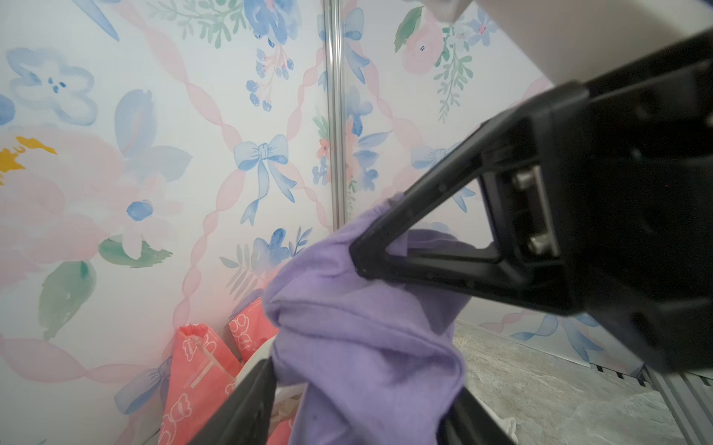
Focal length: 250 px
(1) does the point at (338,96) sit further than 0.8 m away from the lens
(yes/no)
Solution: No
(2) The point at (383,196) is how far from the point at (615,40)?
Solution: 64 cm or so.
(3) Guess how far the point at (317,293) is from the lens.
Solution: It's 10 cm away.
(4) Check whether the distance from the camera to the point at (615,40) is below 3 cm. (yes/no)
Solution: No
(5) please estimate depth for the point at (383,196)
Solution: Roughly 71 cm from the viewpoint.
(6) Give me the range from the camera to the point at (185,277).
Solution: Around 43 cm.
